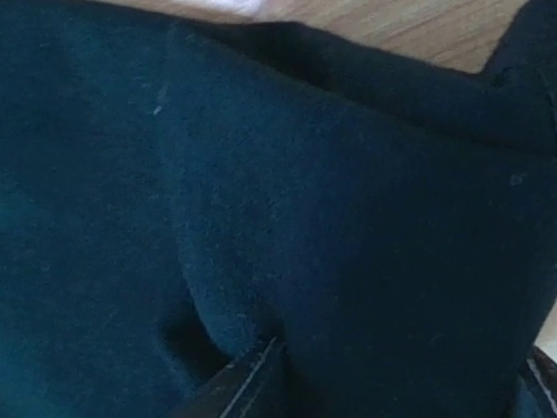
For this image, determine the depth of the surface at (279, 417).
0.135 metres
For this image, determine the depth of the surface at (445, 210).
0.125 metres
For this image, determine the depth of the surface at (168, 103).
0.147 metres
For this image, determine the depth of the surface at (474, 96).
0.122 metres
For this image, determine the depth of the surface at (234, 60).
0.137 metres
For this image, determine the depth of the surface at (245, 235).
0.146 metres
